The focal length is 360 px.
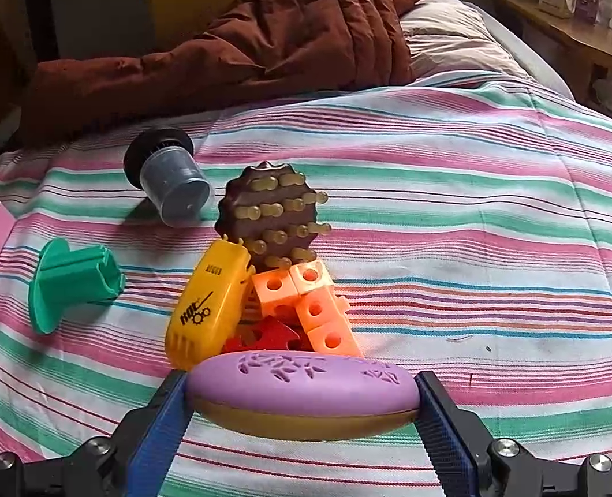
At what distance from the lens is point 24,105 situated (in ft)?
1.04

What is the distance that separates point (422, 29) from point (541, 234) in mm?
355

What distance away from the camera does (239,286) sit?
0.562 ft

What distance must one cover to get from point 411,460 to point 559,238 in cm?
18.0

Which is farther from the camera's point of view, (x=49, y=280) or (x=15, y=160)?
(x=15, y=160)

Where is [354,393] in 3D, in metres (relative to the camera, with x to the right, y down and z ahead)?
(0.014, 0.042, 0.096)

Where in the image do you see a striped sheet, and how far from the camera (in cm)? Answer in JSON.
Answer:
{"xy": [477, 221], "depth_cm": 21.4}

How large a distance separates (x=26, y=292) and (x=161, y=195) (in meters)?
0.14

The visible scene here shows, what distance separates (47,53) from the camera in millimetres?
809

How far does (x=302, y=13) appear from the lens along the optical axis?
1.133 ft

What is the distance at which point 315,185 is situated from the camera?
253mm

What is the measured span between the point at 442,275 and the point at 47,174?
395 mm

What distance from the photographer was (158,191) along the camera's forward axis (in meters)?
0.22

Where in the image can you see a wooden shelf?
(599, 43)

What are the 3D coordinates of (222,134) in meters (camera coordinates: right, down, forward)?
(-0.074, -0.103, 0.303)

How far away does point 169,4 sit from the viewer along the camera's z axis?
2.251 feet

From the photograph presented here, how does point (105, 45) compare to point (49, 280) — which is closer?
point (49, 280)

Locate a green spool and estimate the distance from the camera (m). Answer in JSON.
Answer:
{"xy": [73, 282], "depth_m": 0.187}

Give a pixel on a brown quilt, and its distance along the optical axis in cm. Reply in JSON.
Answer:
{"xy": [281, 31], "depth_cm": 34.5}

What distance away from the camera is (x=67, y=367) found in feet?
0.57

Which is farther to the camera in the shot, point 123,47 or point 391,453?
point 123,47

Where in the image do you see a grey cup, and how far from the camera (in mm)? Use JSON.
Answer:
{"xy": [171, 181], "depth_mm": 219}

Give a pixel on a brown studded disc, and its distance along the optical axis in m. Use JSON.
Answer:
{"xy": [272, 213], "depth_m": 0.186}
